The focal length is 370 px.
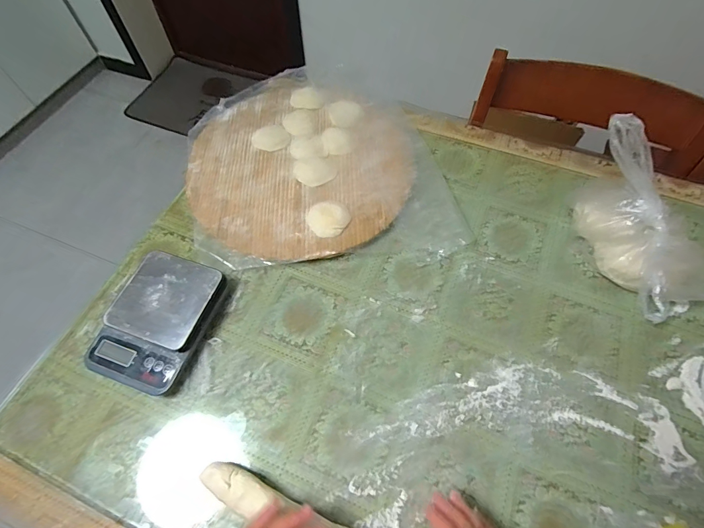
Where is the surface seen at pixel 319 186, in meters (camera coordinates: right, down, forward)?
(-0.056, -0.132, 0.629)

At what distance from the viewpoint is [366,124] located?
0.691m

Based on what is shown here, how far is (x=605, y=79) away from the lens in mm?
668

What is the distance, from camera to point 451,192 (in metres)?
0.632

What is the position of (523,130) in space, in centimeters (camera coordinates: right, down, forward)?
(57.3, -44.9, 123.8)

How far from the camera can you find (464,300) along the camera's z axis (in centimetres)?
55.4

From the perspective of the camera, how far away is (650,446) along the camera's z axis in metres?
0.452

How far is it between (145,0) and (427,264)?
210.5 centimetres

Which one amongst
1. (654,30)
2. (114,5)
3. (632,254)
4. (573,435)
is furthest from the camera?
(114,5)

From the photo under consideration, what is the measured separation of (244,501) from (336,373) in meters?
0.177

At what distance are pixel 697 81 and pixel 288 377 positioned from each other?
1625 millimetres

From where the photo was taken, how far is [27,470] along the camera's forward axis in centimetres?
44.5

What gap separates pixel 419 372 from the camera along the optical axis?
1.652ft

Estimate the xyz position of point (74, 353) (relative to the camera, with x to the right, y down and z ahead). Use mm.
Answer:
(-393, 127, 523)

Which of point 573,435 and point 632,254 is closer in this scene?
point 573,435

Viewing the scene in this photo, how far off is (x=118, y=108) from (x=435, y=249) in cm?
189.2

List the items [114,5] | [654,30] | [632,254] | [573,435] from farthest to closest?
[114,5] → [654,30] → [632,254] → [573,435]

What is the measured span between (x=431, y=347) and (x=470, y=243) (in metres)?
0.186

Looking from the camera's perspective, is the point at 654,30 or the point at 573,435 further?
the point at 654,30

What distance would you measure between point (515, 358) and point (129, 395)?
523mm

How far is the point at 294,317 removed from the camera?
0.544m

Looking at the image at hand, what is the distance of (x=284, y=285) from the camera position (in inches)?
22.41
